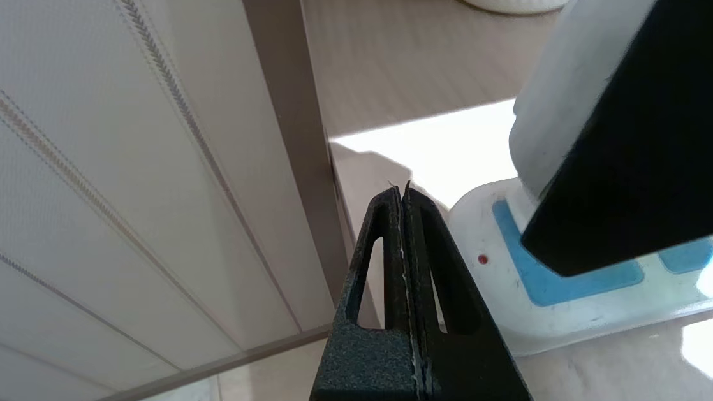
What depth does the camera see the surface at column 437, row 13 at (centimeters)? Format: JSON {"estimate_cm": 27.0}
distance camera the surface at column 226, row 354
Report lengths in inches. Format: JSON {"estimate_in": 30.9}
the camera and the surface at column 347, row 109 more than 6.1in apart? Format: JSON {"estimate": true}
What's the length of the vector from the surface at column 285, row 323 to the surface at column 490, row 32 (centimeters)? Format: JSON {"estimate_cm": 64.7}
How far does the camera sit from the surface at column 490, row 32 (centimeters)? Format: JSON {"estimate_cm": 25.4}
